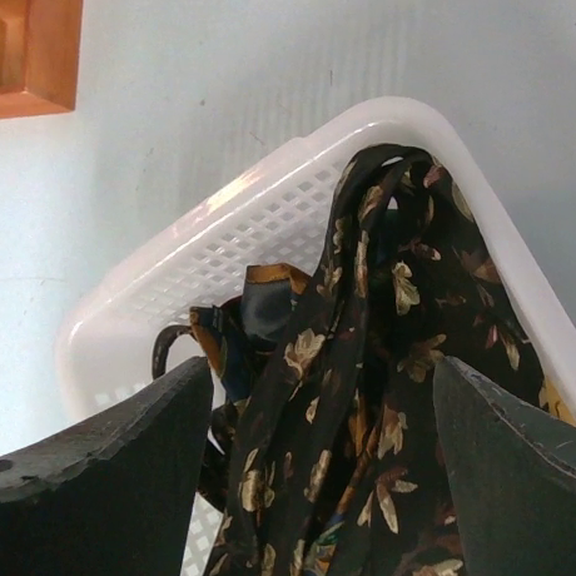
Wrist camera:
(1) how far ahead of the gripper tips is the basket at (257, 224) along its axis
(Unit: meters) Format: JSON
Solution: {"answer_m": 0.134}
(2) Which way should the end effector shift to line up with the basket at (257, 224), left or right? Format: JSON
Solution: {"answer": "left"}
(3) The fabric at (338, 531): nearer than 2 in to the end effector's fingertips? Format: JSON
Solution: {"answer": false}
